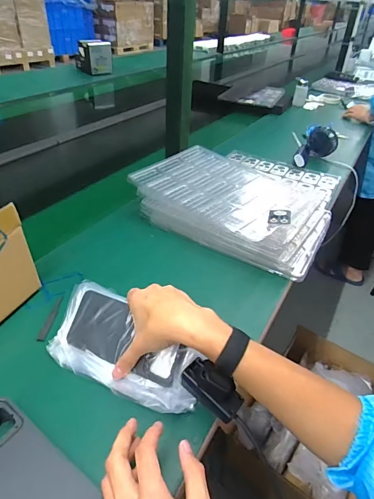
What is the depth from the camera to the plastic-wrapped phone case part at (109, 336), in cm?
43.1
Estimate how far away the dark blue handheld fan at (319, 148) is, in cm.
101.2
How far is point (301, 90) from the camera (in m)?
1.48
